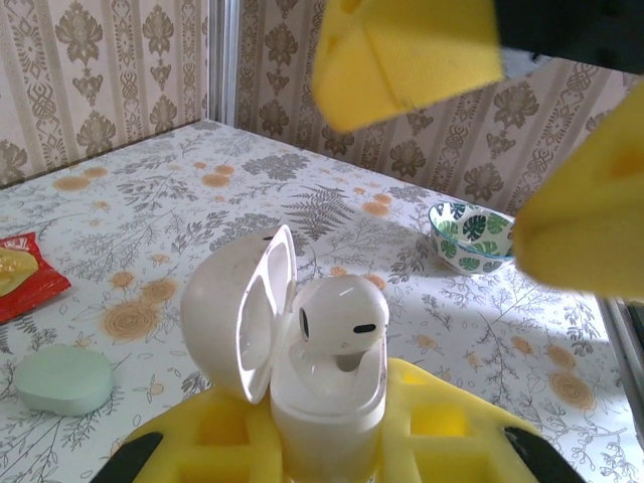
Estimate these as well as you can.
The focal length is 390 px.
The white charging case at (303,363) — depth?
approx. 7.0 cm
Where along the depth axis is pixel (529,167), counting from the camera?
approx. 65.1 cm
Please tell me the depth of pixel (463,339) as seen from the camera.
approx. 38.7 cm
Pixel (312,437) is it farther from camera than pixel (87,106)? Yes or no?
no
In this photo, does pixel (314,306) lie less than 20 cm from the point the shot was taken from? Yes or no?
yes
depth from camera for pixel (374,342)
approx. 7.5 cm
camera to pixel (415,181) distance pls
approx. 74.1 cm
